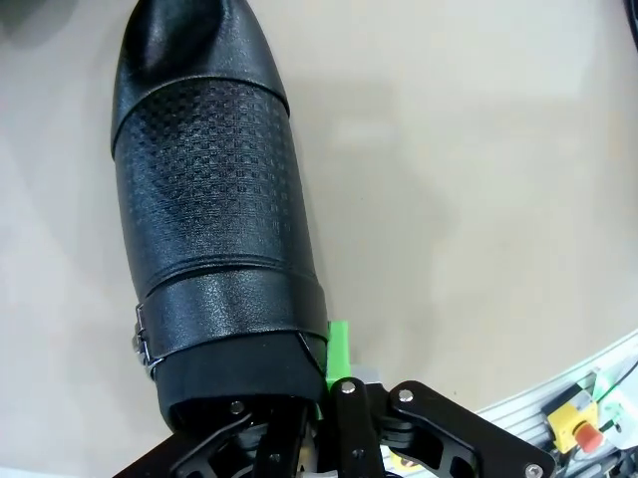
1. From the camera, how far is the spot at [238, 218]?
Close to 12.0 cm.
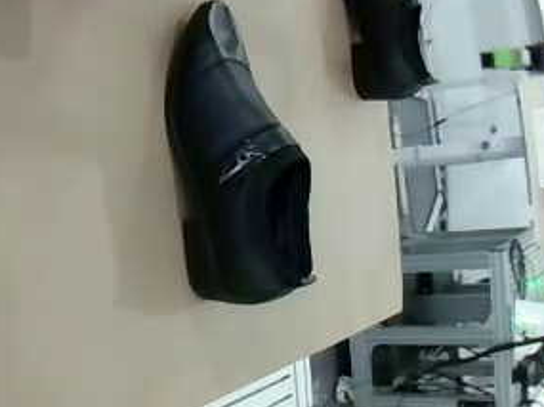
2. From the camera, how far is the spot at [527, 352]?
Close to 257.8 cm.
